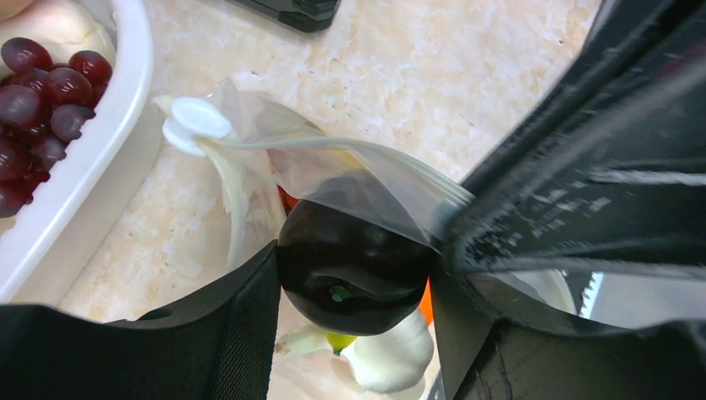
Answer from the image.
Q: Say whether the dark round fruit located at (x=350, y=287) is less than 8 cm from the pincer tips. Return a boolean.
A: True
